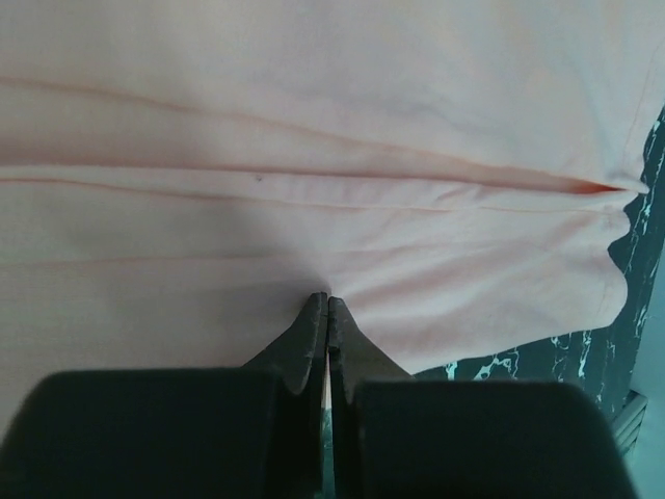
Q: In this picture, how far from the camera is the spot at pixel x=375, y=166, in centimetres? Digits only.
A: 14.5
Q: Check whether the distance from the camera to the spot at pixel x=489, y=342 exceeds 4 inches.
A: Yes.
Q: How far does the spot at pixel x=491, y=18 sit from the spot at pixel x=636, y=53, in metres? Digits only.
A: 0.130
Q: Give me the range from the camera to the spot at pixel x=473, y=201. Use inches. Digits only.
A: 6.9
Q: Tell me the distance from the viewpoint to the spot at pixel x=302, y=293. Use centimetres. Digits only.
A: 14.2
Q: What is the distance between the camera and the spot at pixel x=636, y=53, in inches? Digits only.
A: 8.9
